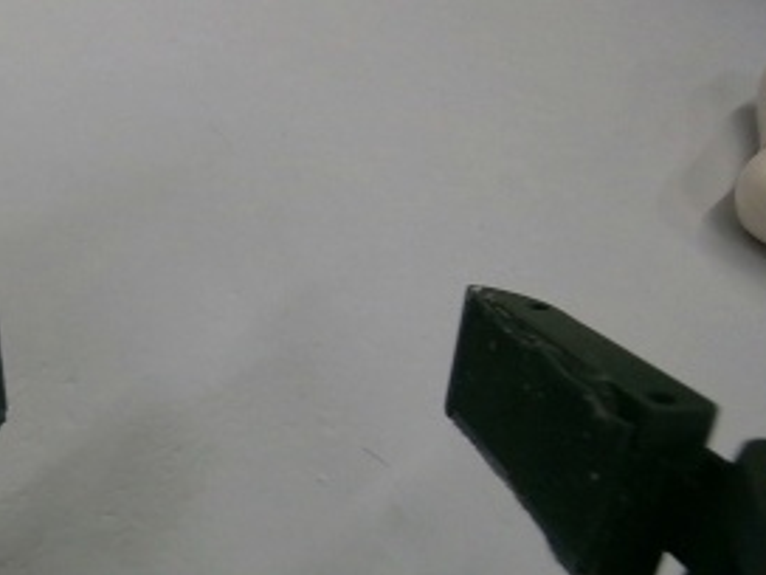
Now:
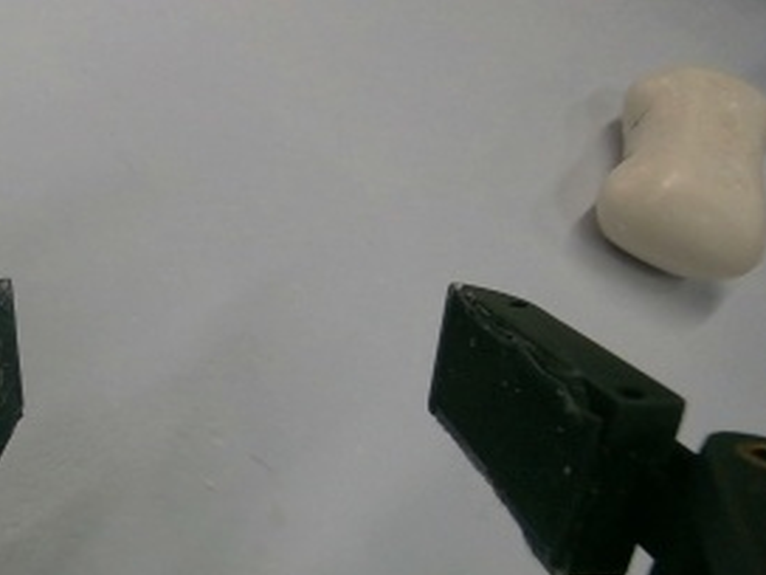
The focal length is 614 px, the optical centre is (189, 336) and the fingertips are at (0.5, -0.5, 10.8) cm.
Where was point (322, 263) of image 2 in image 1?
[427, 250]
